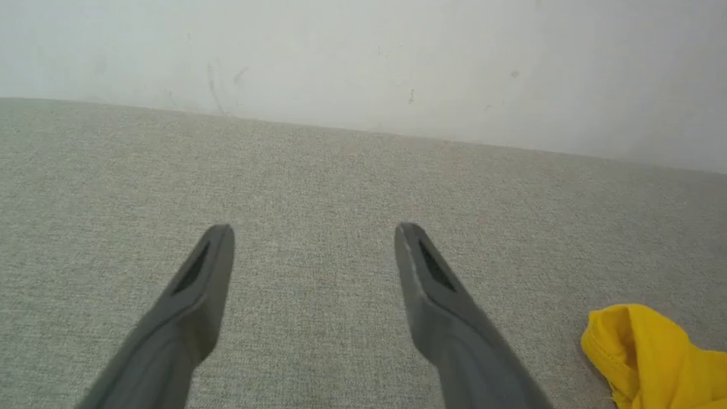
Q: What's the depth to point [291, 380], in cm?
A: roughly 20 centimetres
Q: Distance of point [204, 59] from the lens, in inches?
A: roughly 20 inches
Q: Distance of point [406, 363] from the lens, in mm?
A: roughly 216 millimetres
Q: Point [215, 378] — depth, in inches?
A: roughly 8 inches
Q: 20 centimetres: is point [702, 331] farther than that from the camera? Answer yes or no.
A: yes
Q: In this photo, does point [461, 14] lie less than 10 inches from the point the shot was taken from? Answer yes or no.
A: no
